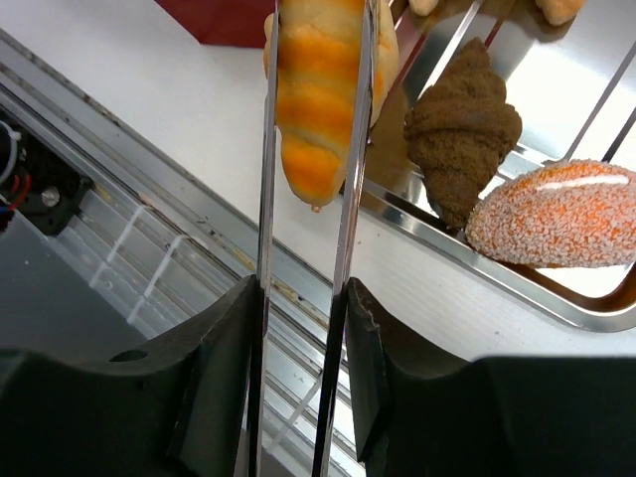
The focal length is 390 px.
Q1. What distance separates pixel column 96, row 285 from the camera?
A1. 36.0 centimeters

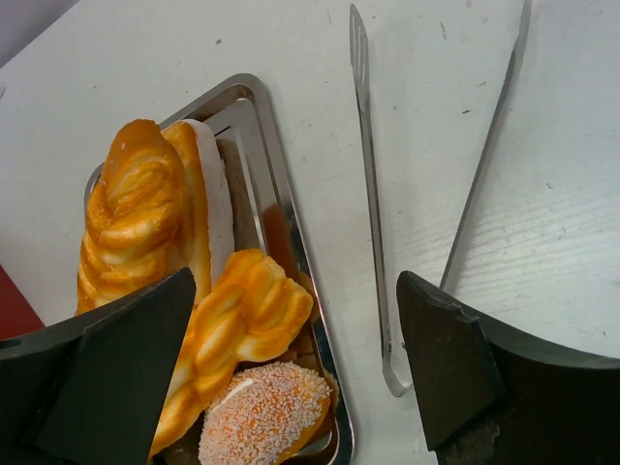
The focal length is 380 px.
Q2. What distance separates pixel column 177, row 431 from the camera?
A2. 25.3 centimeters

